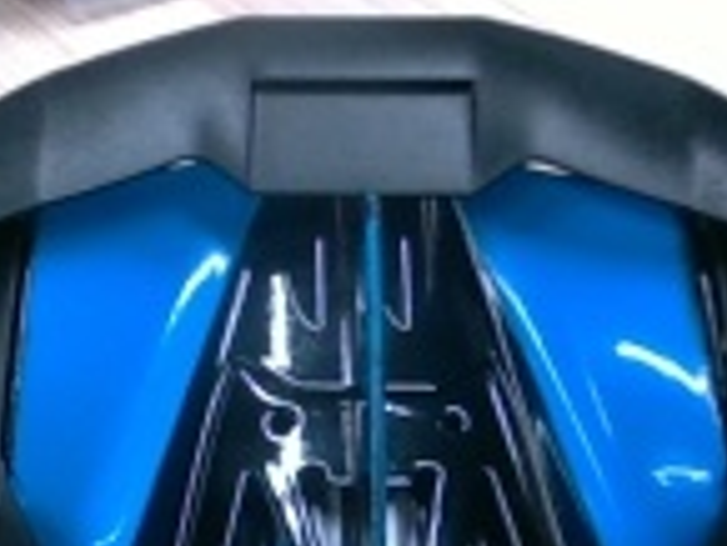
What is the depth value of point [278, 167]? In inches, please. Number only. 3.2
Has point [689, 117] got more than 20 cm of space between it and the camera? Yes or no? no
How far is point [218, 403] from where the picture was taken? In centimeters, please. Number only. 7.8
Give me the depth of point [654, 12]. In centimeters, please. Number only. 21.6
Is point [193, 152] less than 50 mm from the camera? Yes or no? no
